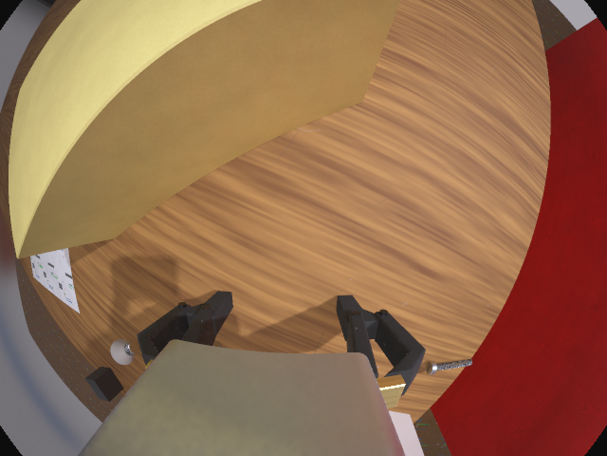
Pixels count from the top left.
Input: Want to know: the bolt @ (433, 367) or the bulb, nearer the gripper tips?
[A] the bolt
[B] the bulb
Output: [A]
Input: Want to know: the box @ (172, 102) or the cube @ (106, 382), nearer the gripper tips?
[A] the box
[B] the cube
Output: [A]
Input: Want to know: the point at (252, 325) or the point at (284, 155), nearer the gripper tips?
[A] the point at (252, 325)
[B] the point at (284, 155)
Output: [A]
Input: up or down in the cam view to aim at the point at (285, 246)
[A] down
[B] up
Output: [B]
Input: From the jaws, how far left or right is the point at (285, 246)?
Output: Right: 0.2 cm.
